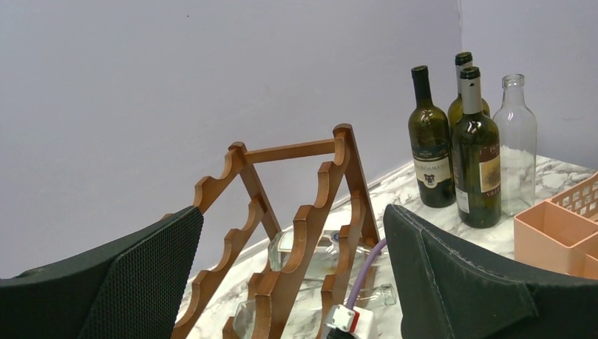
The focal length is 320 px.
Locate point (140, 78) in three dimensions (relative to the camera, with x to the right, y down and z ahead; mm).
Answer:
(-275, -157, 560)

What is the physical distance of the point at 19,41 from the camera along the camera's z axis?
482mm

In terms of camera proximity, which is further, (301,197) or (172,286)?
(301,197)

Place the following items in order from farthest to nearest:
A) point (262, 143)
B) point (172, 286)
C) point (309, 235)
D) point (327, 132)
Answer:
point (327, 132), point (262, 143), point (309, 235), point (172, 286)

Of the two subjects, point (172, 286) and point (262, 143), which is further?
point (262, 143)

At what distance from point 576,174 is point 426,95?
1.171 ft

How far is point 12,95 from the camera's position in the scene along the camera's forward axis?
501 mm

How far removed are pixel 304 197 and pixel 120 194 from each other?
15.39 inches

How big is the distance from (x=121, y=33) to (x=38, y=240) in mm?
399

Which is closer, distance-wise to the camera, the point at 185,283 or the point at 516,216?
the point at 185,283

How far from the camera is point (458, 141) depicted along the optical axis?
0.530 m

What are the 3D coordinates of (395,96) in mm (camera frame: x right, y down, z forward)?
(242, -181, 792)

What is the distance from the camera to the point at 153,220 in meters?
0.654

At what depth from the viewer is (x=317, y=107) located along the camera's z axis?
714 millimetres

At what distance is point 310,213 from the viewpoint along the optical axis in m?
0.345

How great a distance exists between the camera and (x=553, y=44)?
2.084 feet

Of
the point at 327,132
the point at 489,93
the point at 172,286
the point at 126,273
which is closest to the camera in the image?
the point at 126,273

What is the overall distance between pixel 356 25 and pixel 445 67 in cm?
29.6

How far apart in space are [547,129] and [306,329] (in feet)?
2.277

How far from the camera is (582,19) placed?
57.7cm

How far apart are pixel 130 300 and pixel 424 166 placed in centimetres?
62.2

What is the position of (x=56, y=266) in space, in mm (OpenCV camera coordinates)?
(-61, 24, 82)

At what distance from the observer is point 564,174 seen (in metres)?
0.634
